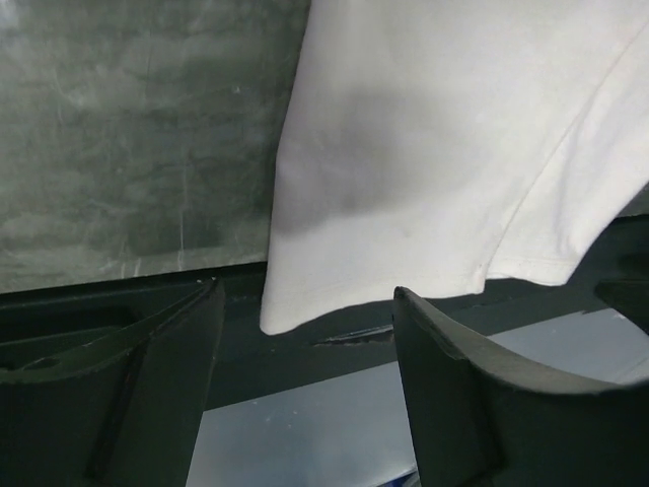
dist pixel x=625, y=100 to pixel x=507, y=102? Answer in centimeters. Tell me briefly. I'd say 7.7 cm.
What's the camera's distance to pixel x=625, y=100? Answer in centimeters. Tell me briefly. Maybe 19.6 cm.
How far from the camera would you say pixel x=111, y=178 is? Answer in centimeters. Tell me briefly. Maybe 13.1 cm.
how far between pixel x=407, y=41 and pixel x=111, y=178
Answer in centimeters. Tell me briefly. Around 11.0 cm.
Depth reading at pixel x=507, y=102? Answer in centimeters. Tell me briefly. It's 17.0 cm away.
Which sits closer to the camera, pixel x=145, y=463 or pixel x=481, y=163, in this frame? Tell me briefly. Should be pixel x=145, y=463.
Does pixel x=143, y=340 appear deeper in the image than pixel x=407, y=41? True or false? false
